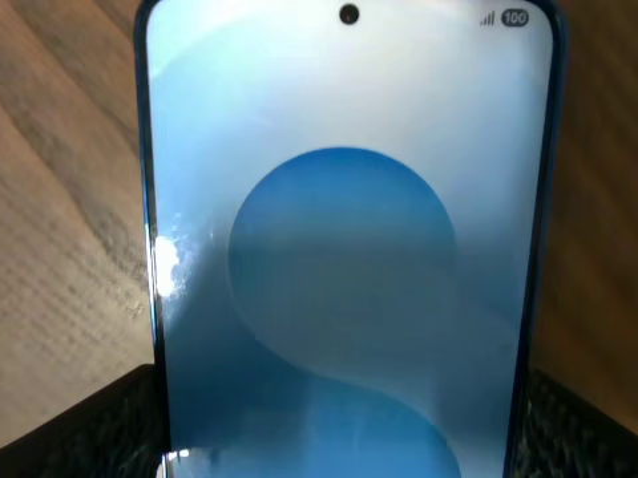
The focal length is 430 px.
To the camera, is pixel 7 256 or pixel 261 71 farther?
pixel 7 256

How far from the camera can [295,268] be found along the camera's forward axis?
80 mm

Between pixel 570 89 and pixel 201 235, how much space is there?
0.249 feet

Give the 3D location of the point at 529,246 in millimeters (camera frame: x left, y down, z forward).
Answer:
(-40, 1, 79)

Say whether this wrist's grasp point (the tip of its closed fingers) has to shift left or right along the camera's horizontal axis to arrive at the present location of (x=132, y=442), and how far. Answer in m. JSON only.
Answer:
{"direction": "left", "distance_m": 0.039}

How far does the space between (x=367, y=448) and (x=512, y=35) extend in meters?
0.080

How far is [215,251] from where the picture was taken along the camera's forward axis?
80 mm

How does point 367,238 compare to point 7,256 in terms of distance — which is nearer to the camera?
point 367,238

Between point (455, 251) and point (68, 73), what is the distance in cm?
8.5

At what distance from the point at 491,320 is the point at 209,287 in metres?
0.053

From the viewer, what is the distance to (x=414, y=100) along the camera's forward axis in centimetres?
7.3

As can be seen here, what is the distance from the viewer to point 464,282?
0.079 meters

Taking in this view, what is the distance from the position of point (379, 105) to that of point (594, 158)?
0.153 ft

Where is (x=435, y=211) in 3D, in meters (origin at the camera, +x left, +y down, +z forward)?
(-0.021, -0.005, 0.076)

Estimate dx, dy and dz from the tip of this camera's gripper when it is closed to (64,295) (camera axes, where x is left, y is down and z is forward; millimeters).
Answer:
(62, -21, 6)

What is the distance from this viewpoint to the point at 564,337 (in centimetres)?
9.1

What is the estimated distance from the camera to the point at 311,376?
0.084m

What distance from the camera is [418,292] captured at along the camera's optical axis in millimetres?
79

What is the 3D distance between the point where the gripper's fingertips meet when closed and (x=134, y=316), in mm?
49

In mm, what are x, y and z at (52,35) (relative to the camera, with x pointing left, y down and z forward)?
(54, -41, 90)

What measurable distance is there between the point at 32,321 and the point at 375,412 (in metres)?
0.081

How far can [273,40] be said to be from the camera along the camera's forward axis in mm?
74

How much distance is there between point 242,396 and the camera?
85mm

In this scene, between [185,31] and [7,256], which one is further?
[7,256]
